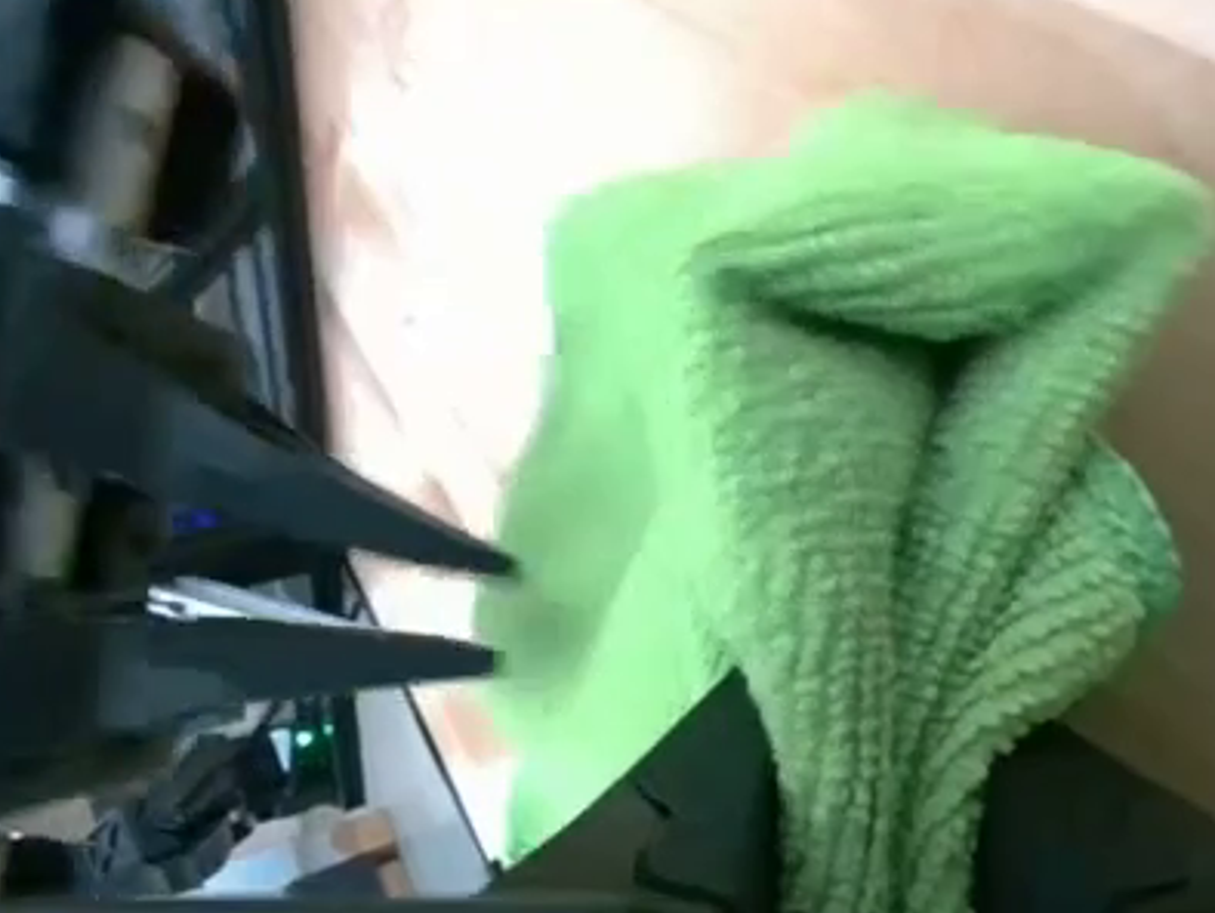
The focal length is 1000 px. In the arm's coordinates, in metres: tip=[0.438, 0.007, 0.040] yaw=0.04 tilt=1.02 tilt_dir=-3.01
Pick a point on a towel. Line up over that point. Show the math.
Towel: at (911, 729)
Going straight down, the gripper lands at: (1128, 586)
Offset right in the picture ≈ 0.020 m (measured in the arm's xy plane; from this camera angle, the point appears left of the landing spot)
Offset up in the picture ≈ 0.011 m (measured in the arm's xy plane; from this camera angle, the point appears below the landing spot)
Picture right, in the arm's axes = (cos(yaw), sin(yaw)) = (cos(0.04), sin(0.04)) = (0.999, 0.040)
Picture up, in the arm's axes = (-sin(yaw), cos(yaw)) = (-0.040, 0.999)
Move = offset right × picture right + offset up × picture up = 0.020 × (0.999, 0.040) + 0.011 × (-0.040, 0.999) = (0.020, 0.012) m
Goal = tip + move = (0.438, 0.007) + (0.020, 0.012) = (0.458, 0.019) m
Distance to move = √(0.020² + 0.012²) = 0.023 m
Lined up before moving (within 0.02 m)? 0.023 ≥ 0.02, so no
